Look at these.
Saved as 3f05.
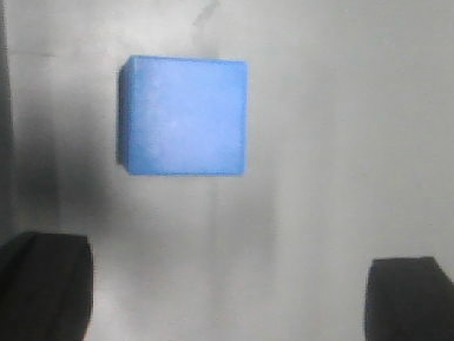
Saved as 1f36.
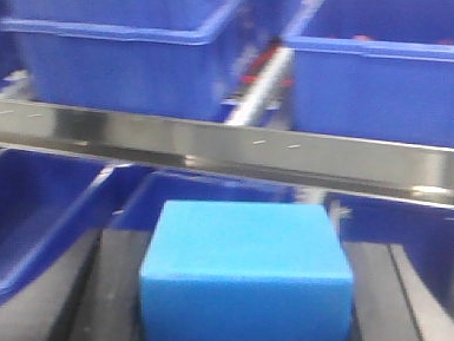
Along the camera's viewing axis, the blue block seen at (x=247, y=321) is ten centimetres out.
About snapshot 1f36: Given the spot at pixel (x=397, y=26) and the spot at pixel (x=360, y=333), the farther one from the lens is the spot at pixel (x=397, y=26).
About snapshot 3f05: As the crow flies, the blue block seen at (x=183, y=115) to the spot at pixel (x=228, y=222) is seven centimetres.
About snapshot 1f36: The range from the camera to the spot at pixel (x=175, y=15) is eighty-four centimetres.
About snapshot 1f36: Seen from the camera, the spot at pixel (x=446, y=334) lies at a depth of nine centimetres.
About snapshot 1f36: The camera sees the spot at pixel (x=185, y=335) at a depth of ten centimetres.
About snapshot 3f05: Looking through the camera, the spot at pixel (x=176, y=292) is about twenty-two centimetres away.
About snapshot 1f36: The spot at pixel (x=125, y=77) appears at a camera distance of ninety-two centimetres.
